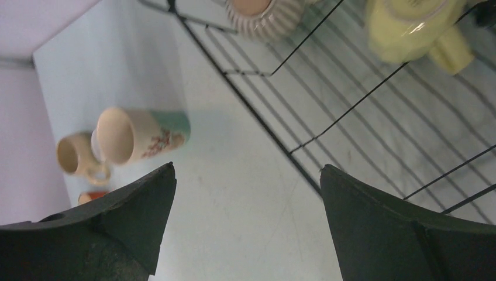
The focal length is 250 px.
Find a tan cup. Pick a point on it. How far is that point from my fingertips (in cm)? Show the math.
Where the fingertips would meet: pixel (247, 169), depth ≈ 14.9 cm
Tan cup: pixel (78, 162), depth ≈ 53.0 cm
Ahead = object depth − fingertip depth = 53.0 − 14.9 = 38.1 cm
Right of the fingertips ≈ -36.4 cm
Down from the fingertips ≈ 2.9 cm
Straight-line distance = √(ahead² + right² + down²) = √(38.1² + (-36.4)² + 2.9²) = 52.8 cm
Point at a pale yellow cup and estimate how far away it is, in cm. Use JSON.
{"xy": [414, 31], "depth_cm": 21.0}
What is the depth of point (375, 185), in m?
0.358
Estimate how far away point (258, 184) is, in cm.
44.3
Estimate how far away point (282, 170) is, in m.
0.419
